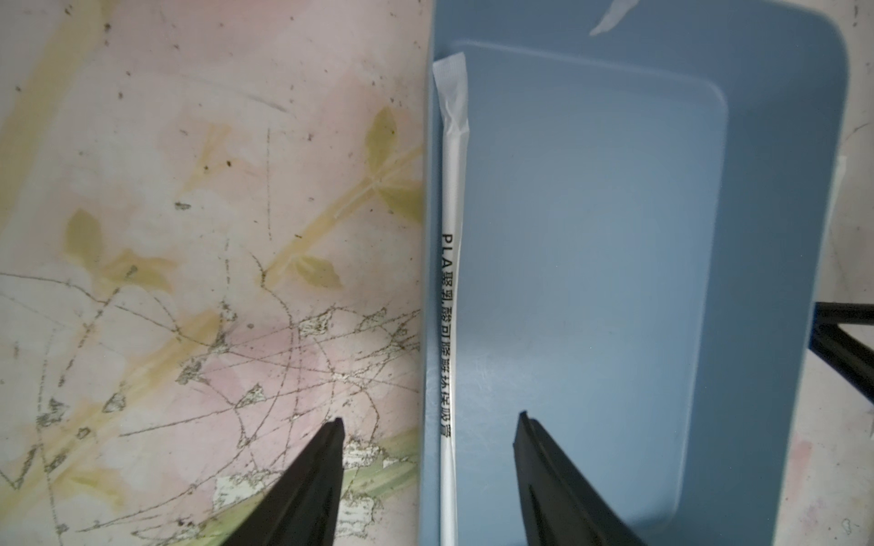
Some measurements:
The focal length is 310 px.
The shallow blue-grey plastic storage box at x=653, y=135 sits 17.3 centimeters from the gripper's fingertips.
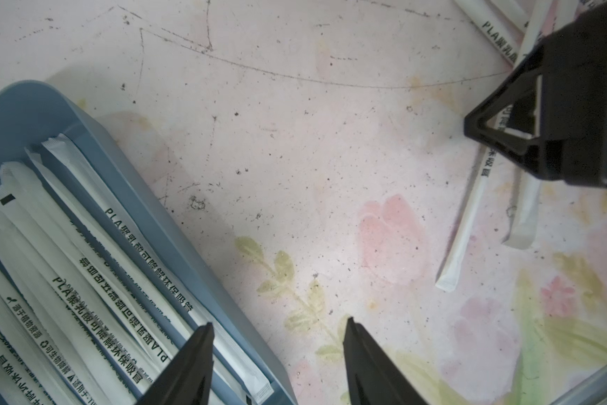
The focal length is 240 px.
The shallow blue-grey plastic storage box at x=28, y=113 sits 20.0 centimeters from the gripper's fingertips.
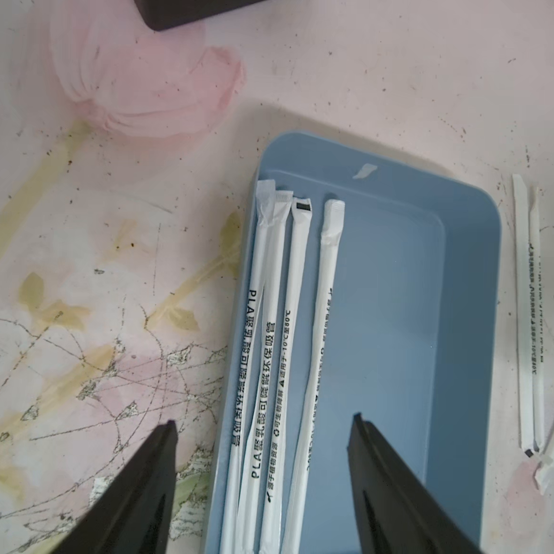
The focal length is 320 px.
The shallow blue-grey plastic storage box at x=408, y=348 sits 18.3 centimeters from the gripper's fingertips.
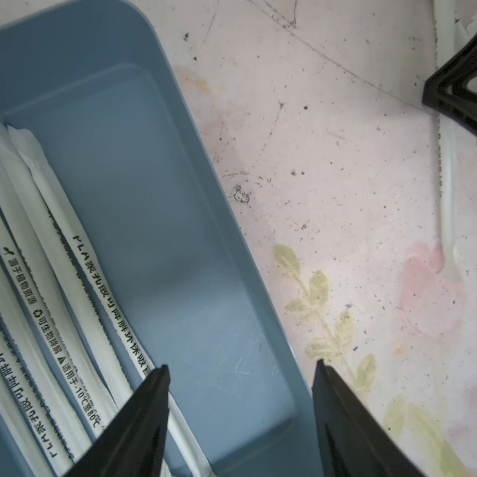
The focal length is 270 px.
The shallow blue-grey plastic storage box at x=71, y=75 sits 18.3 centimeters from the gripper's fingertips.
